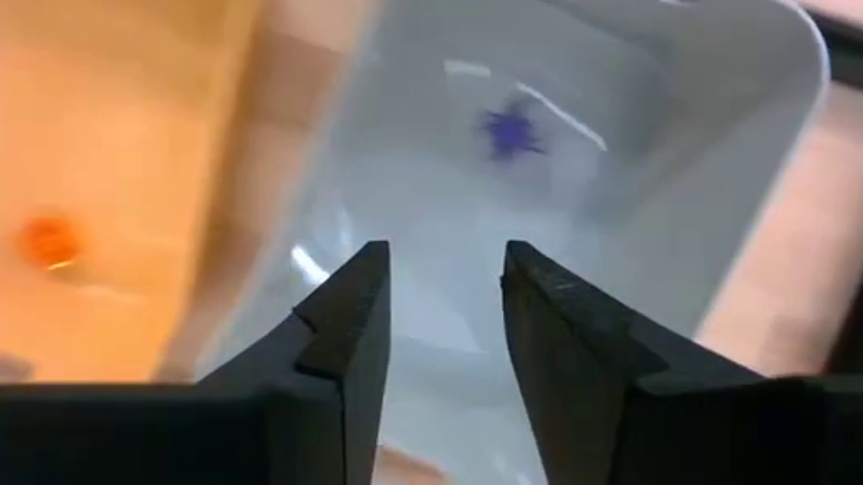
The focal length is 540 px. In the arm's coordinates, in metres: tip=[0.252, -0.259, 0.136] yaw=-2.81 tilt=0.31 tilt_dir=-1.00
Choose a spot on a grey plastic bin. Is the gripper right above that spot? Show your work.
Grey plastic bin: pixel (745, 101)
Spot straight below the gripper: (452, 202)
Gap right in the image: about 0.102 m
Gap up in the image: about 0.041 m
Image right, in the arm's axes = (cos(yaw), sin(yaw)) = (cos(-2.81), sin(-2.81)) = (-0.946, -0.326)
Image up, in the arm's axes = (-sin(yaw), cos(yaw)) = (0.326, -0.946)
Move = gap right * image right + gap up * image up = 0.102 * (-0.946, -0.326) + 0.041 * (0.326, -0.946) = (-0.083, -0.072) m
Target = tip + move = (0.252, -0.259) + (-0.083, -0.072) = (0.169, -0.331) m
Length of the move = sqrt((-0.083)^2 + (-0.072)^2) = 0.110 m
Lined up (within 0.02 m)? 0.110 >= 0.02, so no
